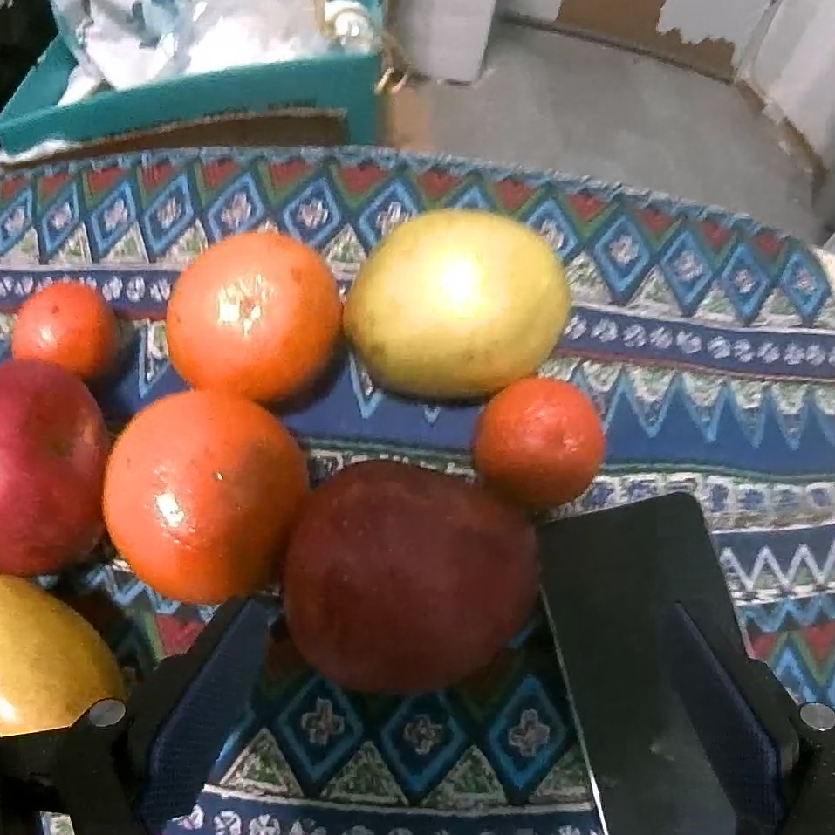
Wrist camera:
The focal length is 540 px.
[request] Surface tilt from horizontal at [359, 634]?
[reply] 32 degrees.
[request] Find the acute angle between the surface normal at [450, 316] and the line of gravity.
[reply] 36 degrees.
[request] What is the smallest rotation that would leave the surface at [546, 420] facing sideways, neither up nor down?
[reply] 71 degrees.
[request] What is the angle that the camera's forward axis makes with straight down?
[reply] 29 degrees.
